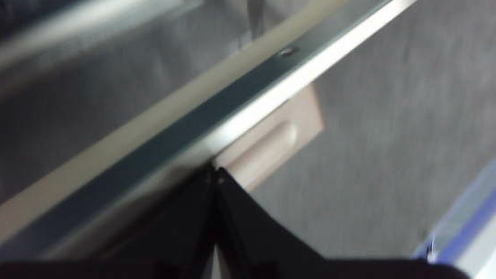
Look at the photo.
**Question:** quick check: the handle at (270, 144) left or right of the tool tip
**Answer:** right

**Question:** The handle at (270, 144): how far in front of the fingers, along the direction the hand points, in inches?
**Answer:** 1.2

